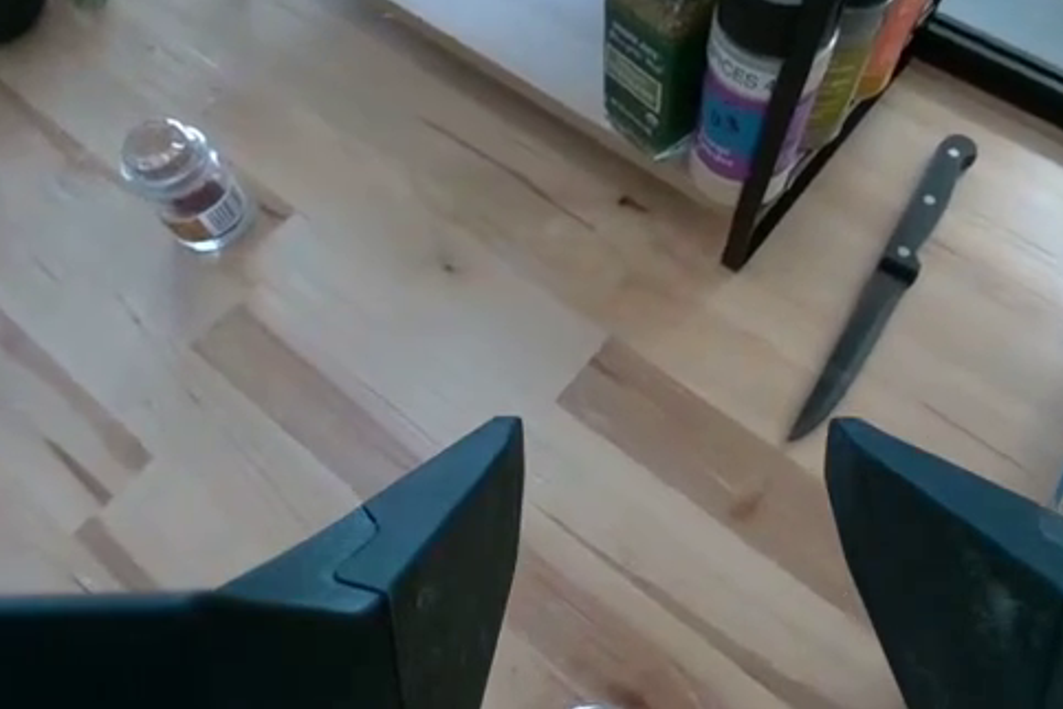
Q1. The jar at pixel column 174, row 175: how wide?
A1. approx. 0.038 m

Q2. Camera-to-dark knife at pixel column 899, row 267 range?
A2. approx. 0.362 m

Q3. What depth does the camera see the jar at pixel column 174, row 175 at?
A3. approx. 0.329 m

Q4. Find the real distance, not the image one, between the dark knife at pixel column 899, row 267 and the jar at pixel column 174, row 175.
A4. approx. 0.354 m

